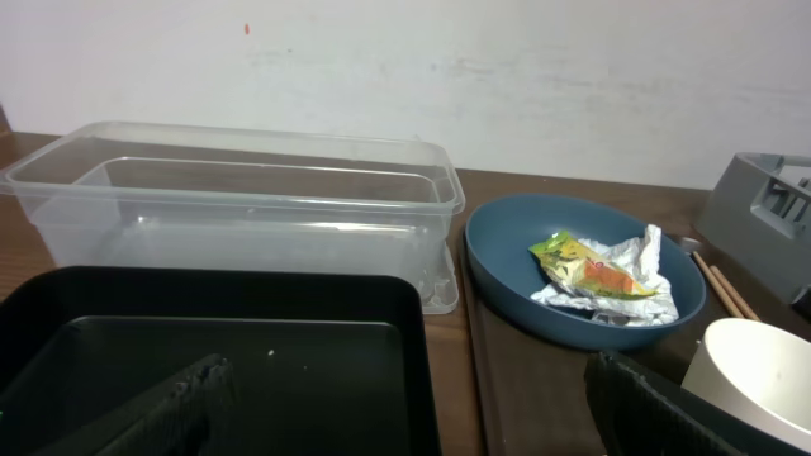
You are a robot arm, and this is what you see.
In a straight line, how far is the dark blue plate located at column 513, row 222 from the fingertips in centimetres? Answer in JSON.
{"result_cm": 35.9}
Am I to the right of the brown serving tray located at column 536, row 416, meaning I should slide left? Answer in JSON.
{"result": false}
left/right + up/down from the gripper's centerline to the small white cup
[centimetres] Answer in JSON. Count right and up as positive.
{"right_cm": 20.0, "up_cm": -11.0}
